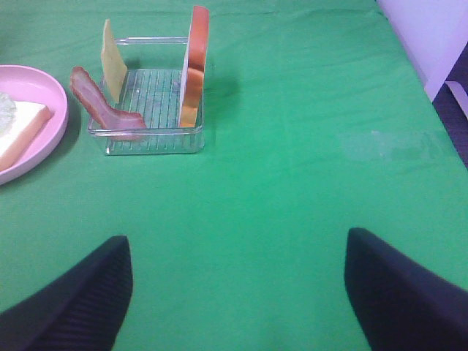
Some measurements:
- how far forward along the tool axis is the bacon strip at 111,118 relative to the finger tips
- I'd say 0.361 meters.
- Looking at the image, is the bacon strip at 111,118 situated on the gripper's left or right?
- Left, that's it.
